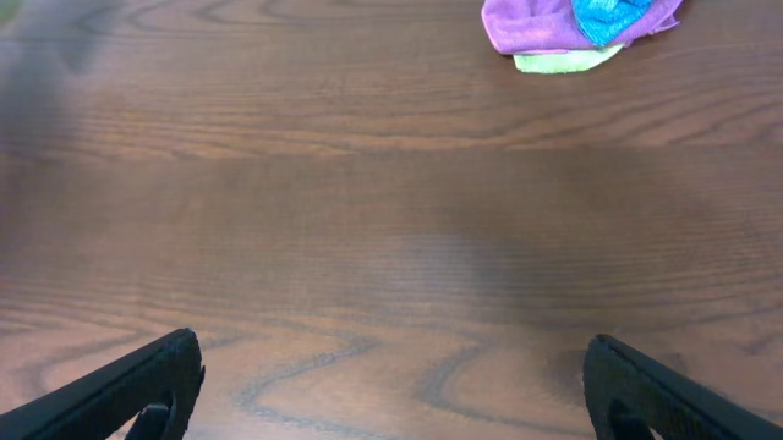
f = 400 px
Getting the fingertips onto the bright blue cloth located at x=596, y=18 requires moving 19.0 centimeters right, 8.8 centimeters up and 33.6 centimeters forward.
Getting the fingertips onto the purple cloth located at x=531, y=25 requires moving 13.9 centimeters right, 8.3 centimeters up and 36.1 centimeters forward.
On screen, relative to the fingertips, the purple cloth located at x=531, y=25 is higher.
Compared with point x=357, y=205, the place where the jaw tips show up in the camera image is lower.
